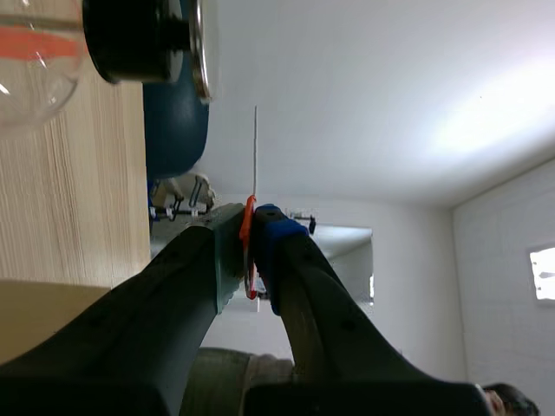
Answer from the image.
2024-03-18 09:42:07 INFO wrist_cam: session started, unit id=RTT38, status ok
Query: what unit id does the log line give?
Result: the unit id is RTT38
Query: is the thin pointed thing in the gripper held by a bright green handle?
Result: no, the part by the gripper's fingers is orange-red, not green.
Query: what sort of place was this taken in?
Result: it's an indoor room with plain white walls and a light wood-grain surface.
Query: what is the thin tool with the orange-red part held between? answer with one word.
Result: fingers
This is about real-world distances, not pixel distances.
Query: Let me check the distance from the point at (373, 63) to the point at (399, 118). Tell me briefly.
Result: They're about 0.40 m apart.
